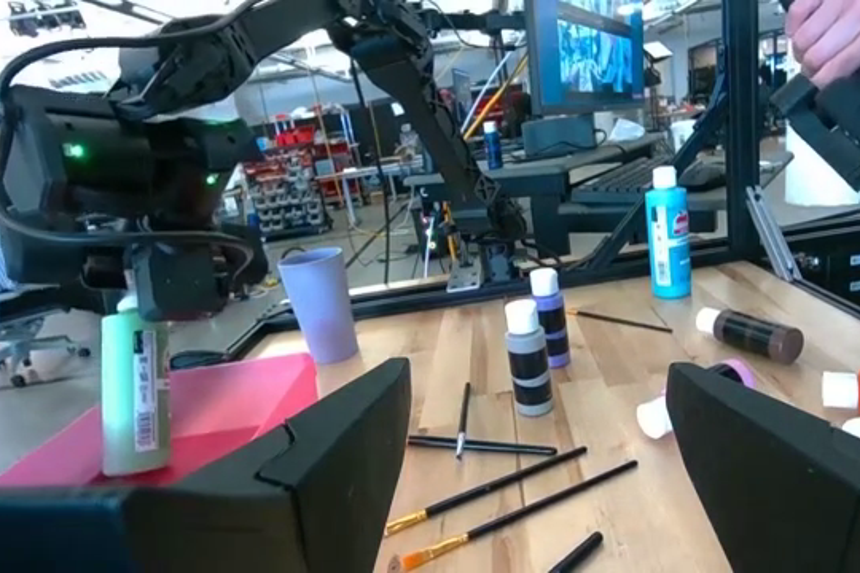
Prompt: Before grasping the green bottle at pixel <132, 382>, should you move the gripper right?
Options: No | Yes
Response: No

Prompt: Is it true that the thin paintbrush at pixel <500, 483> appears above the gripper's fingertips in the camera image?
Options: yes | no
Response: no

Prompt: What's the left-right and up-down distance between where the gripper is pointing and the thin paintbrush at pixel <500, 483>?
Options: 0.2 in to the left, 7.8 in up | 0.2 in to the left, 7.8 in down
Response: 0.2 in to the left, 7.8 in down

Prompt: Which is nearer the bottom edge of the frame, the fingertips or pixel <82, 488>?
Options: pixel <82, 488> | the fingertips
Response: pixel <82, 488>

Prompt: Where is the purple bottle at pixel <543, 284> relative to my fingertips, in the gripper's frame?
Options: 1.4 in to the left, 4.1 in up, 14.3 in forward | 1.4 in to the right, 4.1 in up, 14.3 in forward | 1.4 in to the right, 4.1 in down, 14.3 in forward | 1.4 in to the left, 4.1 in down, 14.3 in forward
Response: 1.4 in to the right, 4.1 in down, 14.3 in forward

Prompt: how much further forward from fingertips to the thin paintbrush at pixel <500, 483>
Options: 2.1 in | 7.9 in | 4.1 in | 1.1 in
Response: 7.9 in

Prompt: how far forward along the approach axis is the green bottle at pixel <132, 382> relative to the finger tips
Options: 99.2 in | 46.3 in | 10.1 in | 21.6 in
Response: 10.1 in

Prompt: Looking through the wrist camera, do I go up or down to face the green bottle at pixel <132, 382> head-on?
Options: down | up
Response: down

